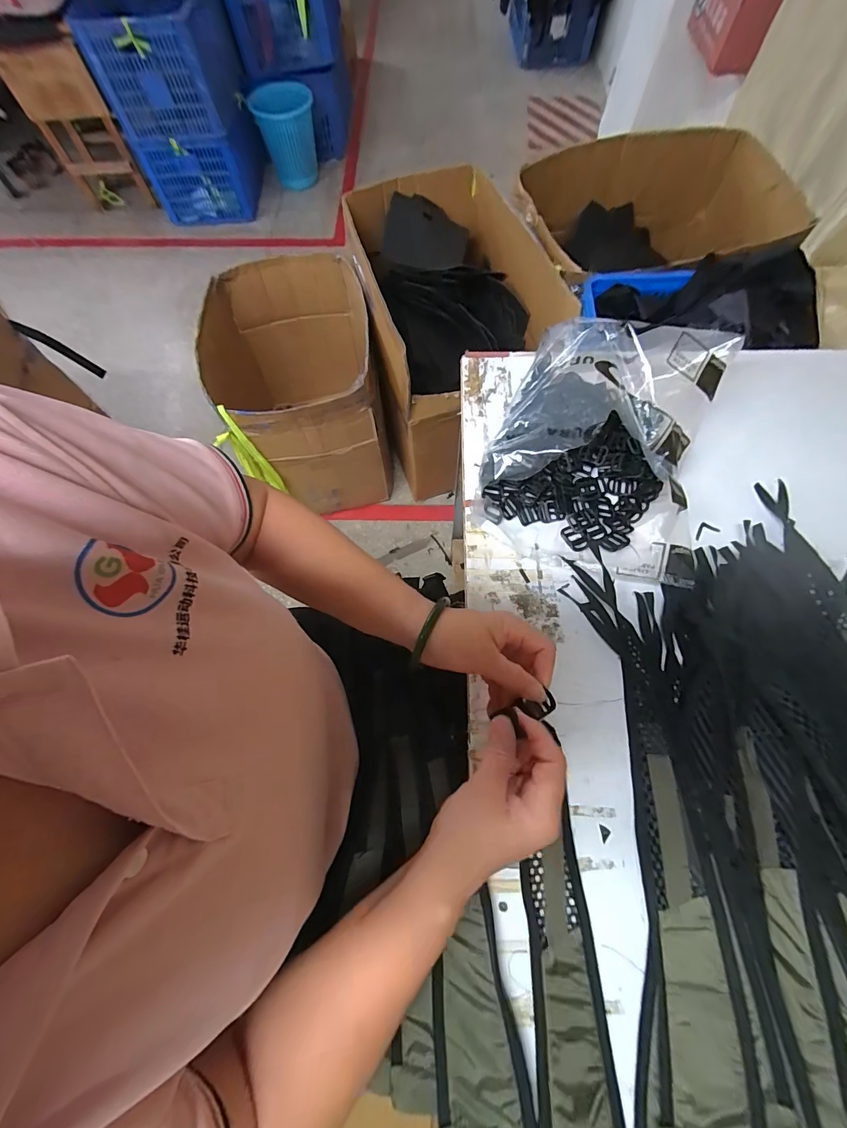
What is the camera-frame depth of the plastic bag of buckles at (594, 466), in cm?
51.2
